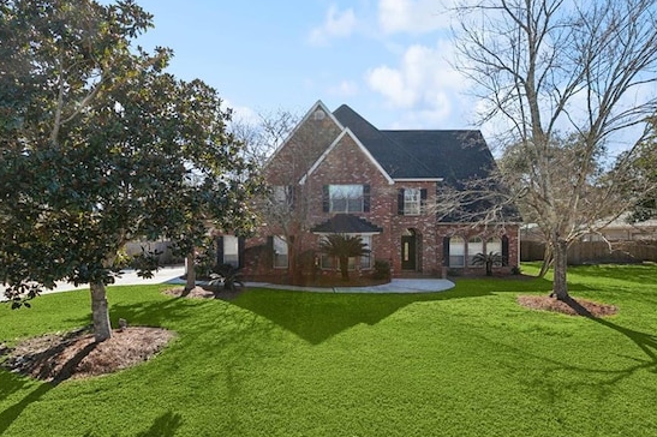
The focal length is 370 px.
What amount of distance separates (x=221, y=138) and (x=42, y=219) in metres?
3.97

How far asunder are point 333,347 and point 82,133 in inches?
272

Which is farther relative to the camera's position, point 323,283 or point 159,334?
point 323,283

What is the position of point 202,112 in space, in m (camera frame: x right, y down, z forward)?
(-2.99, -2.53, 9.16)

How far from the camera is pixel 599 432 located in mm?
5067

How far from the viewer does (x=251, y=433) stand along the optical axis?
533cm

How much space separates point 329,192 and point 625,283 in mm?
15979

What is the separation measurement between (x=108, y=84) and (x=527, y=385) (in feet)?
33.2

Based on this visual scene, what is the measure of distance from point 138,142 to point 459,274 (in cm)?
1854

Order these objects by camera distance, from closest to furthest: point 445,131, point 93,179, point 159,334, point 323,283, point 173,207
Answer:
point 93,179
point 173,207
point 159,334
point 323,283
point 445,131

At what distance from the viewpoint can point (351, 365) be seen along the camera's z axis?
300 inches

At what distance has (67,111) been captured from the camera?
742 centimetres

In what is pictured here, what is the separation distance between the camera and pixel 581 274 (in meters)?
22.3

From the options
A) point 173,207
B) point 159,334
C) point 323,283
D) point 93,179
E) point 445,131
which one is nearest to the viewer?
point 93,179

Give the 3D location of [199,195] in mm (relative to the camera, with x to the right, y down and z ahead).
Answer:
(-2831, -507, 8430)

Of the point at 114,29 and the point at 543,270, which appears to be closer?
the point at 114,29

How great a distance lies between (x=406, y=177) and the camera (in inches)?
852

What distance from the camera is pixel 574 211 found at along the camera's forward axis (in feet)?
38.8

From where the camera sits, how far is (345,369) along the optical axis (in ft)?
24.4

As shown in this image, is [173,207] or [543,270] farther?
[543,270]

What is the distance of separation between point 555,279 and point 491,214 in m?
3.36

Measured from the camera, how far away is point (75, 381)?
7.18 m

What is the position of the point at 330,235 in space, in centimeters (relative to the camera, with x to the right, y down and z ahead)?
(16, 90, 1866)
